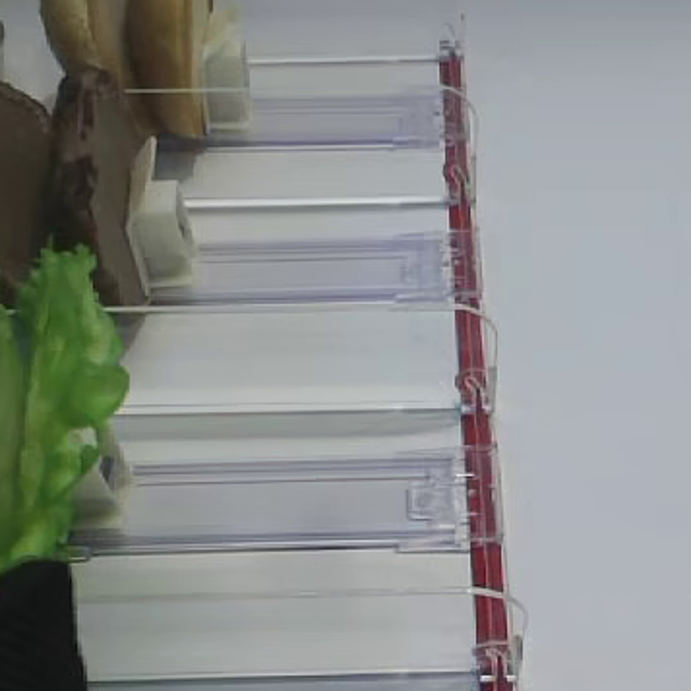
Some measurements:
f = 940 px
Measured along the approach axis, the fingertips are short of the red strip seen at (x=477, y=467) by 20.4 cm.
Relative to the end effector, the red strip seen at (x=477, y=467) falls on the right.
